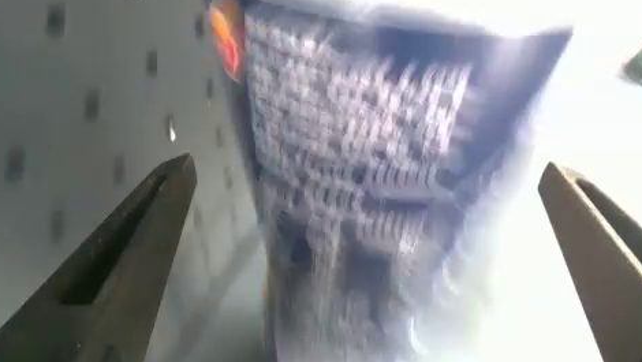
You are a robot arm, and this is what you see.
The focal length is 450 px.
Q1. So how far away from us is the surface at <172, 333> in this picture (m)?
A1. Its depth is about 0.211 metres.

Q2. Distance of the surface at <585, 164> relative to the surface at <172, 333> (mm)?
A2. roughly 305 millimetres

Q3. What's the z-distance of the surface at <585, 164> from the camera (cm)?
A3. 32.9 centimetres or so.

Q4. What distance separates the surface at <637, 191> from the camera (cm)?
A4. Close to 31.2 centimetres.

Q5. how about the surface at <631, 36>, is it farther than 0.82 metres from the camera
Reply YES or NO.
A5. NO

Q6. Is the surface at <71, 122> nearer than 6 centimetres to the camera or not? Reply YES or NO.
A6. NO

